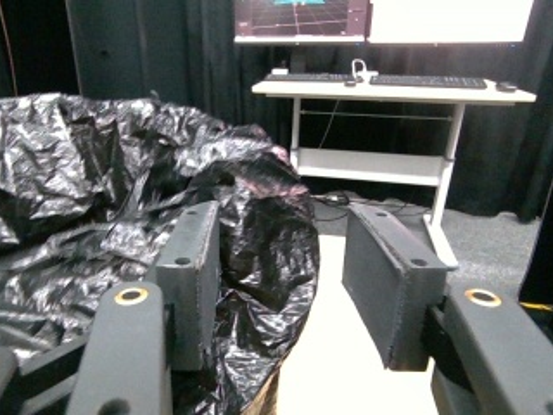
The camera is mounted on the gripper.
From the camera's viewpoint, the farther of pixel (510, 275) and pixel (401, 287) is pixel (510, 275).
Pixel (292, 135) and pixel (510, 275) sit about 1.09m from each other.
A string stretched from pixel (483, 189) to pixel (500, 123) would measure 0.34m.
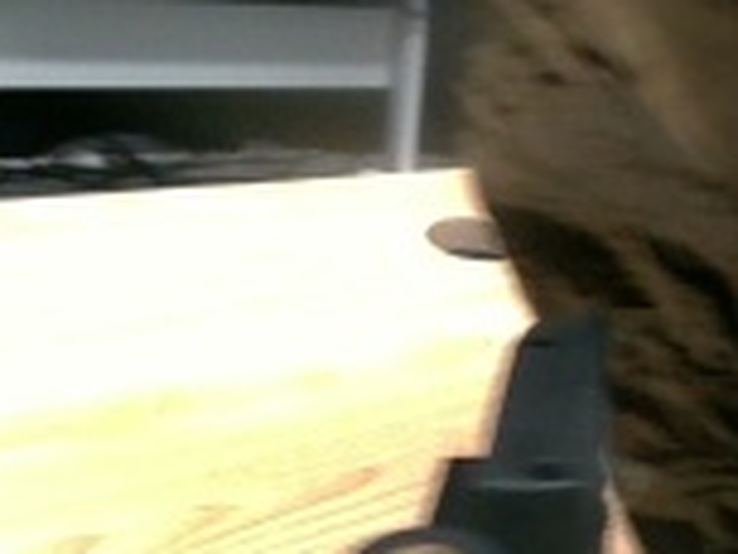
From the camera's viewpoint, the farther of pixel (161, 493) and pixel (446, 349) is pixel (446, 349).
Pixel (132, 98) and pixel (142, 7) sit about 0.32m from each other.
A string stretched from pixel (446, 349) to pixel (161, 493) would measure 0.13m.
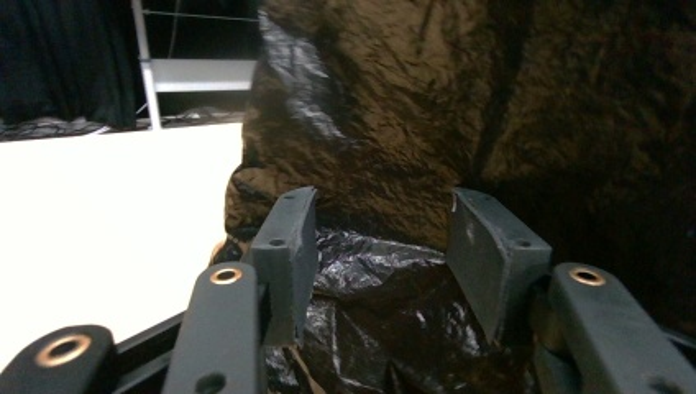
From the camera's viewpoint, the farther of pixel (46, 219) and pixel (43, 96) is pixel (43, 96).
Pixel (43, 96) and pixel (86, 102) sit about 0.16m from each other.
A string stretched from pixel (102, 20) to pixel (46, 219) would measure 1.57m.
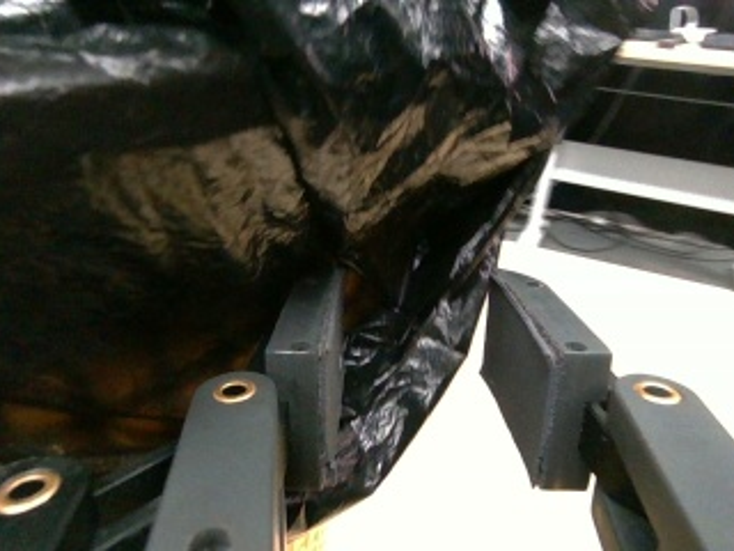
From the camera's viewpoint, the farther of pixel (604, 219) and pixel (622, 366) is pixel (604, 219).
Pixel (622, 366) and pixel (599, 283) sit about 0.12m from each other.
A string stretched from pixel (627, 237) to pixel (696, 219) would measure 0.25m.
